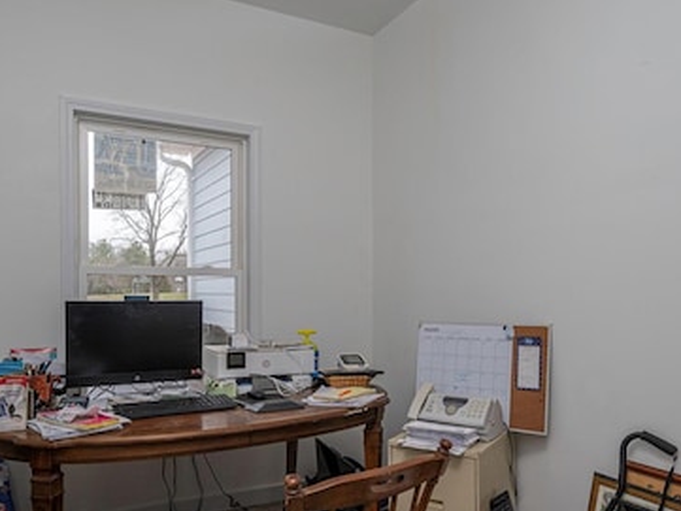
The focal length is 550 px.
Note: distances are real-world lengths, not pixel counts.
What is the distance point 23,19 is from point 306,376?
2164 millimetres

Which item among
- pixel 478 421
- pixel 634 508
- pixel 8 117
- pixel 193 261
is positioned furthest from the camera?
pixel 193 261

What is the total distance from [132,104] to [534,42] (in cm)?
196

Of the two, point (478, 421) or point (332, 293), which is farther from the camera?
point (332, 293)

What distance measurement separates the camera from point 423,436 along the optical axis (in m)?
2.15

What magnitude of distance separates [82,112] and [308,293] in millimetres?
1520

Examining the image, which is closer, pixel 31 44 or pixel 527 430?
pixel 527 430

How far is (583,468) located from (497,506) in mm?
377

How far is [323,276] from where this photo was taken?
11.1 feet

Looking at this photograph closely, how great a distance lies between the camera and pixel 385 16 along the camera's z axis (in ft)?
11.1

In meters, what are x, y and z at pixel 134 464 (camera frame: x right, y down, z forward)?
(-1.07, 1.10, 2.78)

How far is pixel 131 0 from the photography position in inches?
117

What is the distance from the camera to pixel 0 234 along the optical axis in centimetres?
261

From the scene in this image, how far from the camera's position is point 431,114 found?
10.0 feet

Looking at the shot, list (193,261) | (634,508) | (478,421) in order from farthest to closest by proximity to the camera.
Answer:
(193,261) → (478,421) → (634,508)

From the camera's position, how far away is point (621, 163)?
2.05 m

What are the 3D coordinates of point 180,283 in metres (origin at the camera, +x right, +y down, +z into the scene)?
(-0.91, 0.17, 3.12)

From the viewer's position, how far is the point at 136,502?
9.10 feet

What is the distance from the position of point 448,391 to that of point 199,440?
118cm

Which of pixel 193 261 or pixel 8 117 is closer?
pixel 8 117

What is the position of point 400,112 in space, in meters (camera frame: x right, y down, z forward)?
(0.35, -0.82, 3.32)

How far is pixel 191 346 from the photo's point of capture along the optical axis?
8.51ft

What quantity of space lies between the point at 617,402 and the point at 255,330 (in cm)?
191
